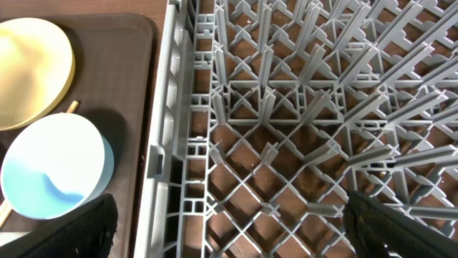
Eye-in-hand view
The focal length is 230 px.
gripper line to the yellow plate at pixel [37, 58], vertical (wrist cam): up: 2.1 cm
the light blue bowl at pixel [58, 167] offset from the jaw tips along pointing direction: 17.8 cm
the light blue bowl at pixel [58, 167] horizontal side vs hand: left
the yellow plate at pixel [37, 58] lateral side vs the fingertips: left
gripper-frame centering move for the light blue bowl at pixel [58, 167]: left: 22.1 cm and down: 10.0 cm
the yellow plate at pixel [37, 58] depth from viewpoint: 35.5 cm
